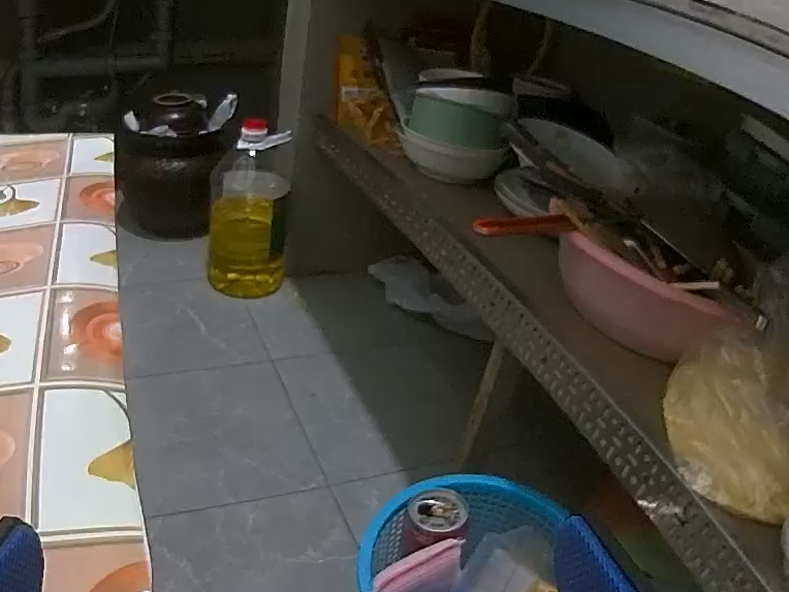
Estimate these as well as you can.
Operator: If one arm comes in from the left edge of the photo and another from the right, which arm is farther from the oil bottle near column 252, row 181, right or left?
Robot: right
Operator: Would the oil bottle near column 252, row 181 be left of centre in a horizontally flipped copy of this image?
Robot: no
